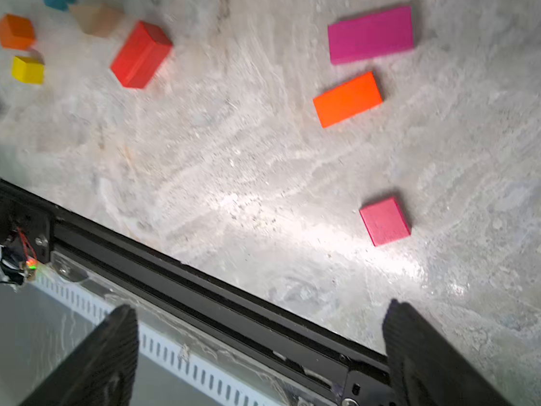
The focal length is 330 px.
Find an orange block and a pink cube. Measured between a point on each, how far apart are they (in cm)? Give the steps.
Orange block: at (351, 98), depth ≈ 26.4 cm
Pink cube: at (387, 225), depth ≈ 25.9 cm
Gap in the image plane ≈ 9.9 cm
Depth gap = 26.4 − 25.9 = 0.5 cm
Distance = √(gap in the image plane² + depth gap²) = √(9.9² + 0.5²) = 9.9 cm
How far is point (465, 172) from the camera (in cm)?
24.2
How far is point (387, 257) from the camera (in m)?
0.270
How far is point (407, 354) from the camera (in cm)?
8.3
